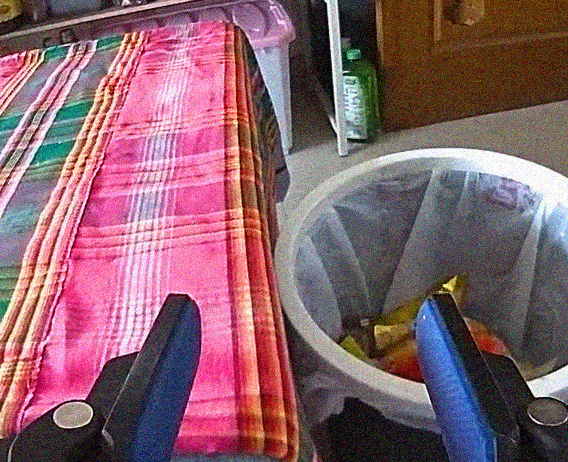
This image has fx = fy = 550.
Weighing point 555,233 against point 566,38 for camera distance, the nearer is point 555,233.
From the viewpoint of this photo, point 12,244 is 13 in away.
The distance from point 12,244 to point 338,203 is 9 in.
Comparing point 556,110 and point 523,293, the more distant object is point 556,110.
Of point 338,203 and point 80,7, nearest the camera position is point 338,203.
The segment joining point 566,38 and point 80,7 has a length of 52 in.
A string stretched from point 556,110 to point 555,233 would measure 48 in.
